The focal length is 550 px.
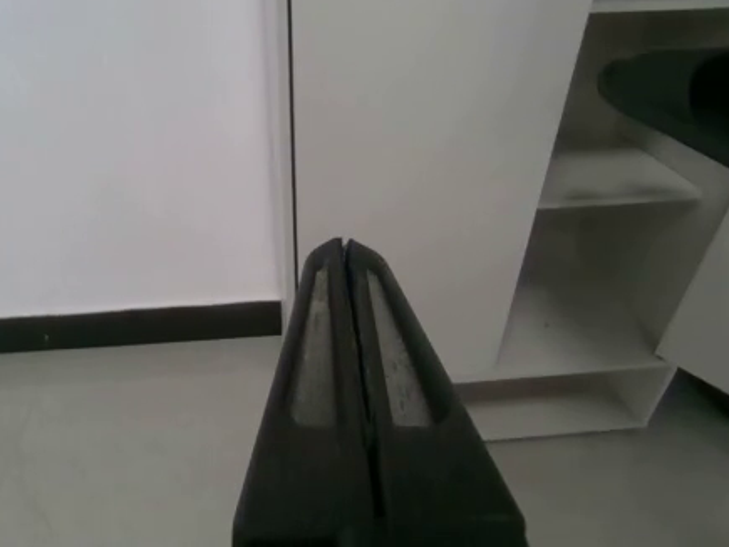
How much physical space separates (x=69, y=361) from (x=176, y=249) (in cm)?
22.1

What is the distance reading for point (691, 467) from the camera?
69.7cm

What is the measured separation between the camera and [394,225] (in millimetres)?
470

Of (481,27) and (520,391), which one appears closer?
(481,27)

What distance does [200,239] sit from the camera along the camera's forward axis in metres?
0.68

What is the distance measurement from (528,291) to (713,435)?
295mm

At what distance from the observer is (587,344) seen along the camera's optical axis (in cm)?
67.0

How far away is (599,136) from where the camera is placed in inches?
27.72

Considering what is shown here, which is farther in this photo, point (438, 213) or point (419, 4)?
point (438, 213)

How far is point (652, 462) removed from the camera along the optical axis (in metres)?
0.70

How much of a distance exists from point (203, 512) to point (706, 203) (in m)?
0.61

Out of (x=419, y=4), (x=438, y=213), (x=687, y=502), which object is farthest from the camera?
(x=687, y=502)

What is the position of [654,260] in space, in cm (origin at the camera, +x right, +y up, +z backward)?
(32.8, 1.4, -66.2)

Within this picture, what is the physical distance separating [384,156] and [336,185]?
44mm

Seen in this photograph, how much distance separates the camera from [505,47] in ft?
1.33

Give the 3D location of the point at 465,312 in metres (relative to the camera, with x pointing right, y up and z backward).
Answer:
(0.096, -0.039, -0.549)

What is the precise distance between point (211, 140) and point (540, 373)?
1.504 ft

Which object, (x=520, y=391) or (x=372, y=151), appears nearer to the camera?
(x=372, y=151)

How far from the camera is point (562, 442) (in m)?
0.71

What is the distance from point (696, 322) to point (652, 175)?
162mm

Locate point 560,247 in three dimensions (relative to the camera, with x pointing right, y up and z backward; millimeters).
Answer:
(266, 36, -786)

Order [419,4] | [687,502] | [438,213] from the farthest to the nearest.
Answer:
[687,502], [438,213], [419,4]

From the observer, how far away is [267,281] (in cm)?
72.8
